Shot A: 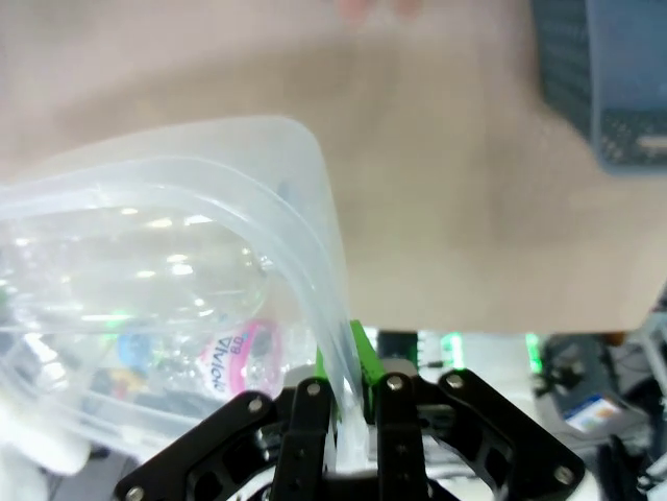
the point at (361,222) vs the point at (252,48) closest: point at (252,48)
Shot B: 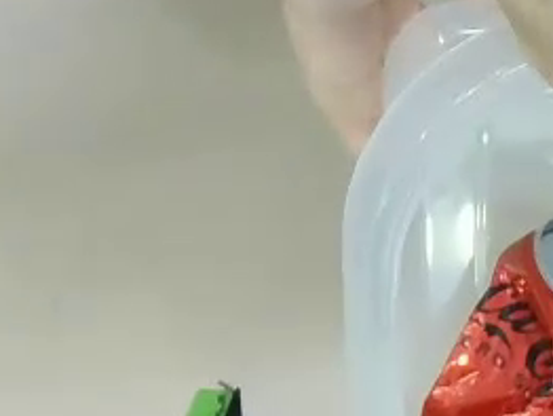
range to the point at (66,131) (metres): 0.369
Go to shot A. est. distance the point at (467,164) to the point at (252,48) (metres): 0.226
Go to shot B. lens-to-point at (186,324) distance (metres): 0.409
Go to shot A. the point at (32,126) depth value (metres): 0.365
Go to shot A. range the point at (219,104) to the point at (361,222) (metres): 0.187
